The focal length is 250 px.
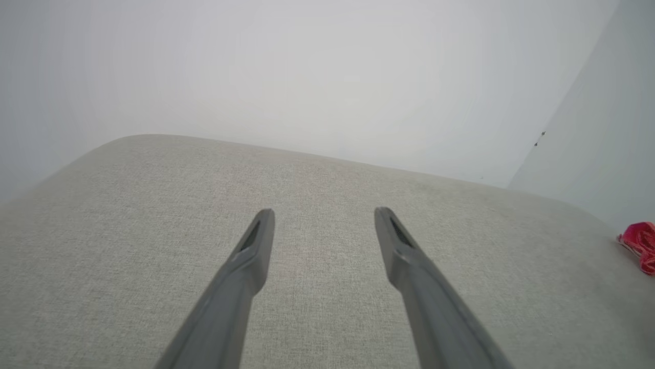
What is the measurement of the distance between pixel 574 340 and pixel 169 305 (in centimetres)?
38.9

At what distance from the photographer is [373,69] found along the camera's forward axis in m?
0.603

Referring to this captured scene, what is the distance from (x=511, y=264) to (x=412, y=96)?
18.11 inches

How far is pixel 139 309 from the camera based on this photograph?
0.191 meters

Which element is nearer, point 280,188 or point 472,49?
point 280,188

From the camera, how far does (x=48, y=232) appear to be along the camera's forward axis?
0.238 meters

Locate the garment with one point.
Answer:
[639, 244]

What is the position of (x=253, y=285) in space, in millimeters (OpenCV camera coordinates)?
(-24, 35, 82)

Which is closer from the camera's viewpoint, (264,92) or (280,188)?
(280,188)

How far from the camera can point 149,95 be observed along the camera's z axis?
0.593 metres

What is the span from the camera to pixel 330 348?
19.7 cm

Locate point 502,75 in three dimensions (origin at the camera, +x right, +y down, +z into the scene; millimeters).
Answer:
(454, -262, 638)

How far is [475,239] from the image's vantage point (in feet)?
1.128

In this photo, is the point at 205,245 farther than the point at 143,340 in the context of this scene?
Yes

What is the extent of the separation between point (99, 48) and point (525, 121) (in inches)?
43.18

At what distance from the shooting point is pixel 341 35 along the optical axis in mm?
556

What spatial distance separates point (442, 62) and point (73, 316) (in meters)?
0.745

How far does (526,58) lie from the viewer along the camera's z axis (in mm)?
621
